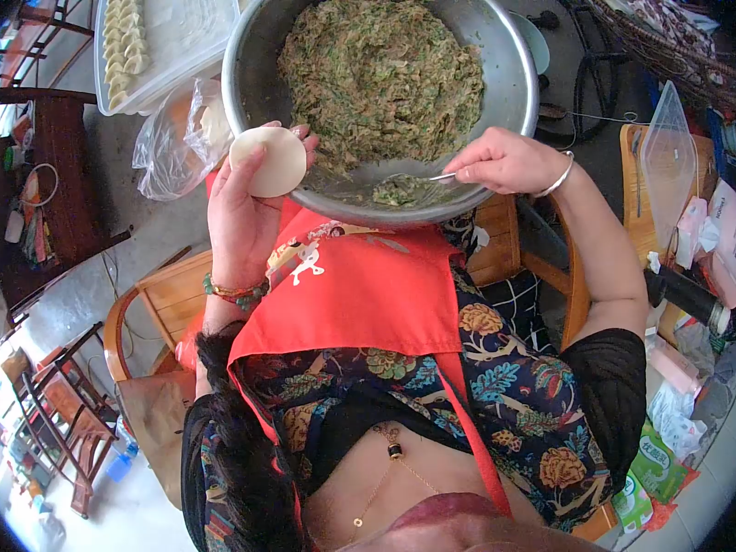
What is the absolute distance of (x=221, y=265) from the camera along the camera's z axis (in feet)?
0.788

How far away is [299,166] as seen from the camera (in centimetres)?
24.9

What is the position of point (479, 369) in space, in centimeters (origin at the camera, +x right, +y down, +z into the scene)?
(8.2, 6.8, 18.8)

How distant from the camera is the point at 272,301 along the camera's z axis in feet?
0.769

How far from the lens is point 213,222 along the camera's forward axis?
0.224 metres

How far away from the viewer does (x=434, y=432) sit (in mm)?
160

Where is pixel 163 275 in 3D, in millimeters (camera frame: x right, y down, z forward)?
(-522, 1, 586)

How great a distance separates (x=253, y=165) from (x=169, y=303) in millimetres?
679

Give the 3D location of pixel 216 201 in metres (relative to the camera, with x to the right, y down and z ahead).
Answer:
(-0.133, -0.066, 0.218)

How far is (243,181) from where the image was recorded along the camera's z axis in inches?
8.49

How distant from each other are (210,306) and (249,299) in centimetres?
5.2

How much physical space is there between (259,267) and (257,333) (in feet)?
0.302

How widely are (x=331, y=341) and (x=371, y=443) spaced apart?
75mm

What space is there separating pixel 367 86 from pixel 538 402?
0.397 m

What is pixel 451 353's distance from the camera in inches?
7.71

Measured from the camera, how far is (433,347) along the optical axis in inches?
7.78

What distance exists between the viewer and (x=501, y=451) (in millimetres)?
141
